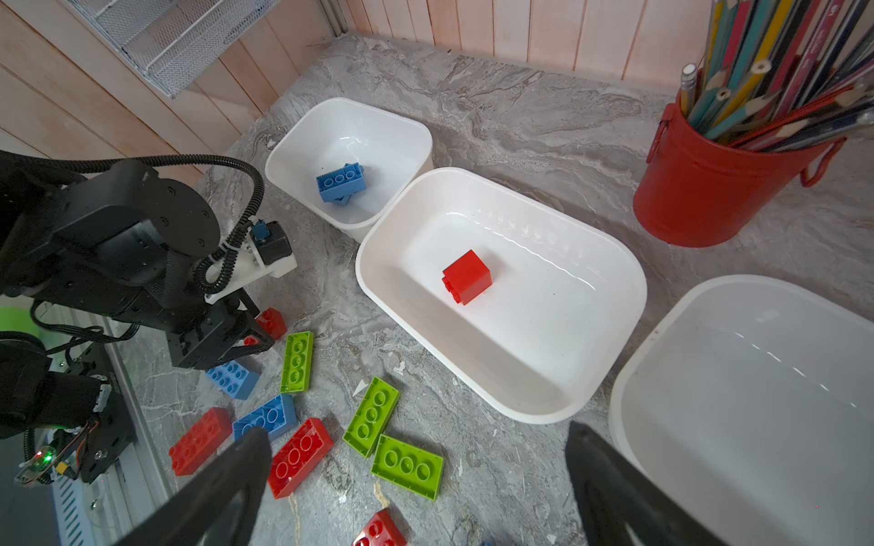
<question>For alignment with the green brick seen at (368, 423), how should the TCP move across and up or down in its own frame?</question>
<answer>0.054 meters left, then 0.180 meters down.</answer>
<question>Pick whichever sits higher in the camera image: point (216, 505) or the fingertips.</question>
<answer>The fingertips.</answer>
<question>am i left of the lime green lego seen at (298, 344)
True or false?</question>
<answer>False.</answer>
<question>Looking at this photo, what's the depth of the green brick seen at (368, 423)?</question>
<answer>0.309 meters.</answer>
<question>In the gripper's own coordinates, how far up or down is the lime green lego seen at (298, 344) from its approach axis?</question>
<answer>0.155 meters down.</answer>
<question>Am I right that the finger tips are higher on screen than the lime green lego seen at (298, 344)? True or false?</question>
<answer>False.</answer>
